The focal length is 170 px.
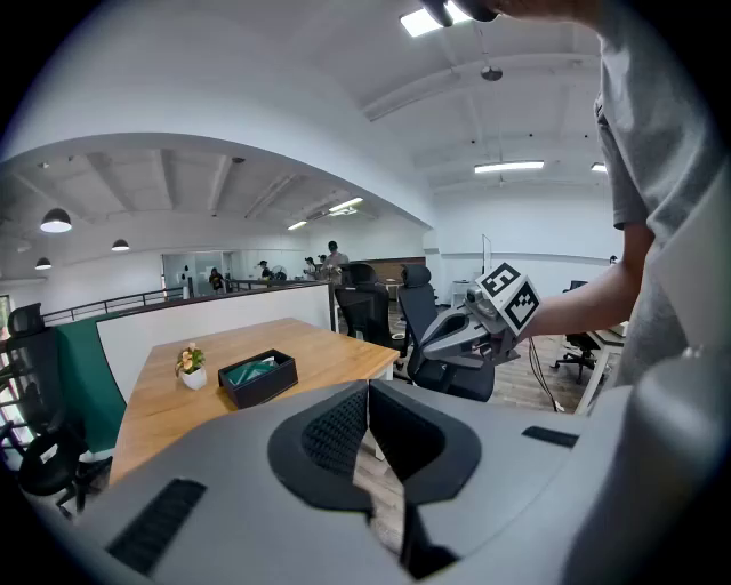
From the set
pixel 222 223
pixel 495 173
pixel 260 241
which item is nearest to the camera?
pixel 495 173

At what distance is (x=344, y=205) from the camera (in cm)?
455.2

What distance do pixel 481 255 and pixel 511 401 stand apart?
3.38 metres

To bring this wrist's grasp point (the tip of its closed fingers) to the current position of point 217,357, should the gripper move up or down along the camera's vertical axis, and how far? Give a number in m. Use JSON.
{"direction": "down", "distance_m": 0.257}

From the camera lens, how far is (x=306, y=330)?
3.414ft

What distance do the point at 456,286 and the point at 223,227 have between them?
713.5cm

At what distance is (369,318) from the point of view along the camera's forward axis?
1.29 metres

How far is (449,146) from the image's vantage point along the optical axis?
241.3 centimetres

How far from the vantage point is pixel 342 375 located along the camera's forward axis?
57.1cm

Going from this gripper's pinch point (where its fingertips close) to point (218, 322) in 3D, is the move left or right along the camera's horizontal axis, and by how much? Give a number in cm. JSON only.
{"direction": "left", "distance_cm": 101.6}

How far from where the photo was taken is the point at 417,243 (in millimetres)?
4554

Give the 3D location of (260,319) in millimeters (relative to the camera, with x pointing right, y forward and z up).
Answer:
(-802, 1199, -209)

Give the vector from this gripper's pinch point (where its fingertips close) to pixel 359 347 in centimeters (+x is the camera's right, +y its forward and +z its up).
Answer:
(-3.6, 68.5, -21.2)

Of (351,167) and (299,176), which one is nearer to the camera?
(351,167)

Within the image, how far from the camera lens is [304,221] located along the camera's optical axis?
225.09 inches

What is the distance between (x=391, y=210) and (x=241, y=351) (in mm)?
3073

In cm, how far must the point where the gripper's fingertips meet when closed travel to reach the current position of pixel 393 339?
132.8

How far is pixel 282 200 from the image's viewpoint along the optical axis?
4.91m

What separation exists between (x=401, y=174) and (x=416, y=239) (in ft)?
6.74

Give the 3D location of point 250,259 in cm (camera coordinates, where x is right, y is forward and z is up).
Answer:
(-396.7, 526.7, 112.6)

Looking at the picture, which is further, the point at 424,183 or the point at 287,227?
the point at 287,227

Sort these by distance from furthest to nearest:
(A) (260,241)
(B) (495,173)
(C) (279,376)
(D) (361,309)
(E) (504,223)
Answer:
(A) (260,241) > (E) (504,223) > (B) (495,173) > (D) (361,309) > (C) (279,376)

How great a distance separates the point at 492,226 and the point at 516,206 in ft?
2.42

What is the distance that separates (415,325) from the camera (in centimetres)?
103.5

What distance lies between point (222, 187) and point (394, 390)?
18.672 feet

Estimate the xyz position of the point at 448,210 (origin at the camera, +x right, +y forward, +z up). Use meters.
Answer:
(2.123, 3.893, 2.086)

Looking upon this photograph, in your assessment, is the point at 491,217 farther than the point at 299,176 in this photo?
No
